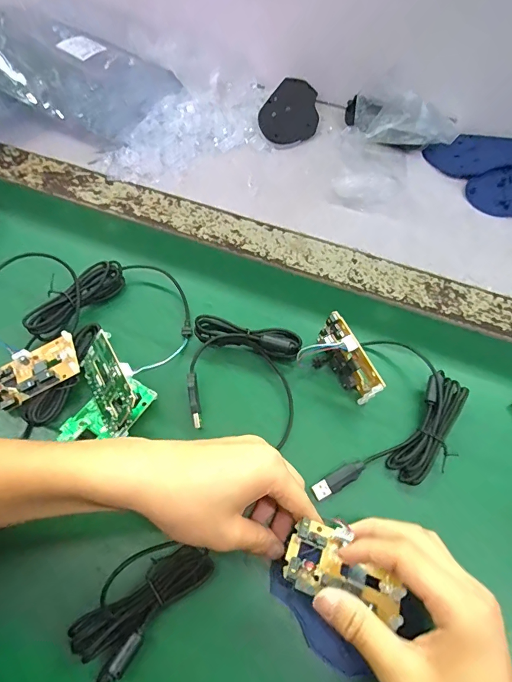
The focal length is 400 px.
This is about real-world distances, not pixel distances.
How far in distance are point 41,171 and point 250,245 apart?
277 mm

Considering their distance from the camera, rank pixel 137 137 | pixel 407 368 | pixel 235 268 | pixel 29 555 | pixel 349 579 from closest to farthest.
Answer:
1. pixel 349 579
2. pixel 29 555
3. pixel 407 368
4. pixel 235 268
5. pixel 137 137

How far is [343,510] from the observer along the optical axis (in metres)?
0.323

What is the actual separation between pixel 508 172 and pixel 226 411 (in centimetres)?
45.1

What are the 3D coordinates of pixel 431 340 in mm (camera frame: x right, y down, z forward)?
(169, -1, 390)

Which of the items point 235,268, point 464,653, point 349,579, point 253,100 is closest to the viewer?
point 464,653

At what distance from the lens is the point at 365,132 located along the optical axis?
49.8cm

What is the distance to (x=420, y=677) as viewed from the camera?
212 millimetres

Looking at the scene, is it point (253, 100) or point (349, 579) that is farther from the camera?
point (253, 100)

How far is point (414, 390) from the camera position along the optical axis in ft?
1.188

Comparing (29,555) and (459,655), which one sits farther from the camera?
(29,555)

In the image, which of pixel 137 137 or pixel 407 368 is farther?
pixel 137 137

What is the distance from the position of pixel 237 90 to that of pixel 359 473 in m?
0.523

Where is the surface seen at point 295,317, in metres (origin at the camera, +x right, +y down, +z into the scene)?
(0.040, -0.023, 0.407)

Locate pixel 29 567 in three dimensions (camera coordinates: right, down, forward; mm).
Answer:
(-173, 173, 309)

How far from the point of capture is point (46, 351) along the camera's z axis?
0.365 m

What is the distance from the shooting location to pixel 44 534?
31.7 centimetres

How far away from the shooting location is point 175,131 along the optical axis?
50.3cm

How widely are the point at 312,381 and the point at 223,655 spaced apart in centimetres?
22.0

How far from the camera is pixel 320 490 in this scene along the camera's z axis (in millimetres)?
324

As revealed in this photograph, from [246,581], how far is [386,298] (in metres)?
0.287

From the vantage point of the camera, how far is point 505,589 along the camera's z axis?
11.88 inches

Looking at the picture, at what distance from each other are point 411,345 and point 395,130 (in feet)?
0.920
